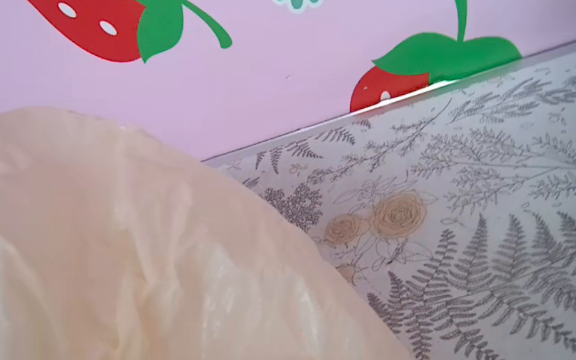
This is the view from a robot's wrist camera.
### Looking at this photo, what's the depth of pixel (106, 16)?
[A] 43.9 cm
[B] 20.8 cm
[A]

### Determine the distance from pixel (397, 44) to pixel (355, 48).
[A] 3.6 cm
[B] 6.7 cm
[A]

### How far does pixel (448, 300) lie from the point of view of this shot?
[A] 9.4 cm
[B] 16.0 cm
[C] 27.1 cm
[C]

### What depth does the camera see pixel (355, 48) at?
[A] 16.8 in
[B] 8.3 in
[A]

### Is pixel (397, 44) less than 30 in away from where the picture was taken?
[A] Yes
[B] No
[A]

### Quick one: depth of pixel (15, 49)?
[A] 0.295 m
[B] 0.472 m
[B]

